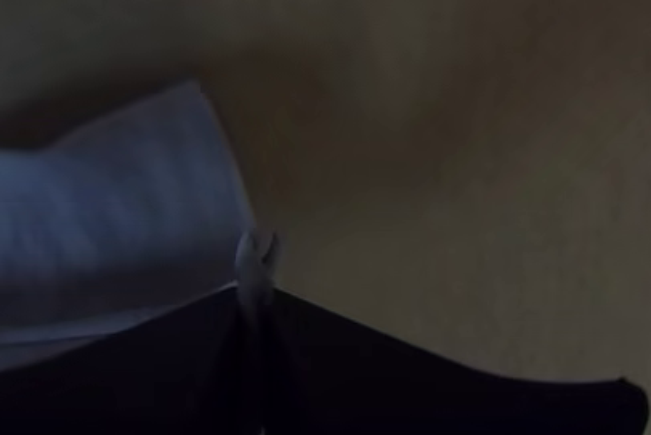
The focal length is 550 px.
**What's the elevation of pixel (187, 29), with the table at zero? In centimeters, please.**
0.0 cm

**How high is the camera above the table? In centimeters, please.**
15.8 cm

